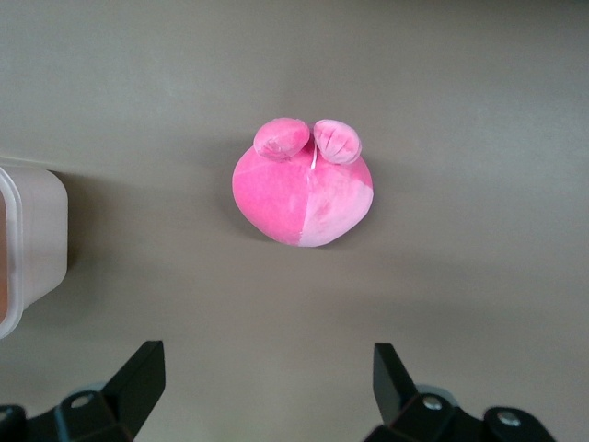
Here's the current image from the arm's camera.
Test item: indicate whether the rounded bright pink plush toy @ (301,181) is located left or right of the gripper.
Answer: right
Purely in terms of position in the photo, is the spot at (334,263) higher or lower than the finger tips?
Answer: The spot at (334,263) is higher in the photo.
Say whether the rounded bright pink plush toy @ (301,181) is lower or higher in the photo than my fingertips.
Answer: In the photo, the rounded bright pink plush toy @ (301,181) appears higher than the fingertips.
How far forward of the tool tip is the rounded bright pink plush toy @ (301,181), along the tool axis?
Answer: Looks like 25 cm.
